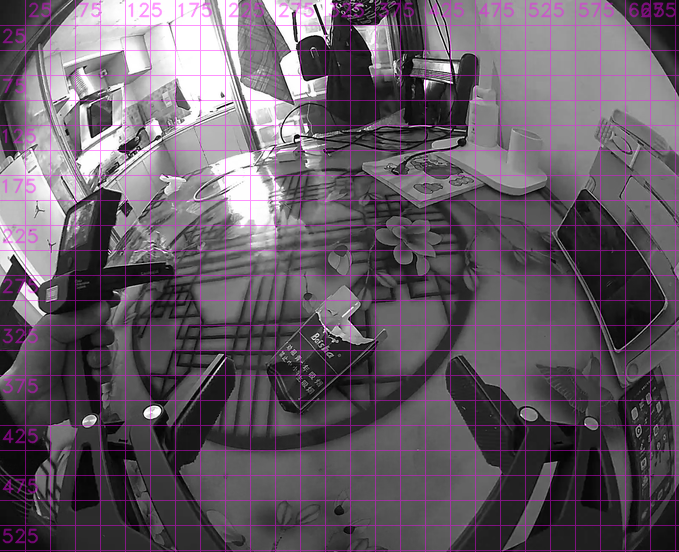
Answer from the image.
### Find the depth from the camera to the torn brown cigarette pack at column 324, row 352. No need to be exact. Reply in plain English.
The camera is separated from the torn brown cigarette pack at column 324, row 352 by 7 inches.

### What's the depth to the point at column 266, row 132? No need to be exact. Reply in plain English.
The distance between the camera and the point at column 266, row 132 comes out to 39 inches.

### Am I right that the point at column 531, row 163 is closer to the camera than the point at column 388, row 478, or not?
No

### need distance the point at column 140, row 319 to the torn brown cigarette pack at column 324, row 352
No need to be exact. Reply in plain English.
Taking depth into account, the point at column 140, row 319 and the torn brown cigarette pack at column 324, row 352 are 11 inches apart.

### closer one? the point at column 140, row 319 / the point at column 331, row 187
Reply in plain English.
Between the point at column 140, row 319 and the point at column 331, row 187, the one that comes first in depth is the point at column 140, row 319.

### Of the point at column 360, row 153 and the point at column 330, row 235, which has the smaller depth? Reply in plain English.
The nearer to the camera, of the point at column 360, row 153 and the point at column 330, row 235, is the point at column 330, row 235.

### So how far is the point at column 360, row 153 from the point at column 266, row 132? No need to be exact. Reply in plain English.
Between the point at column 360, row 153 and the point at column 266, row 132, the distance is 31 inches.

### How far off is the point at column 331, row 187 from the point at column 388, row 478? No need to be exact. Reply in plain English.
The distance from the point at column 388, row 478 to the point at column 331, row 187 is 15 inches.

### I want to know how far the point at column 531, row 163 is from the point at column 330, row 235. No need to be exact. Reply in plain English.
The segment joining the point at column 531, row 163 and the point at column 330, row 235 has a length of 14 inches.

